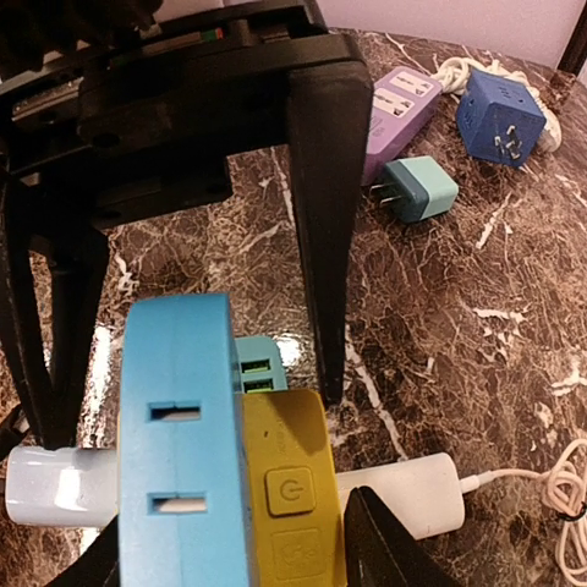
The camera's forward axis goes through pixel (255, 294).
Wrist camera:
> What are the camera-frame x, y, z coordinates of the purple power strip, in inches? The axes are x right, y down, z forward.
[4.8, -6.1, 12.0]
> Please determine the vector pointing from the gripper's fingertips to the teal adapter, with components in inches along the camera axes (x right, y down, z forward).
[4.1, -4.7, 6.4]
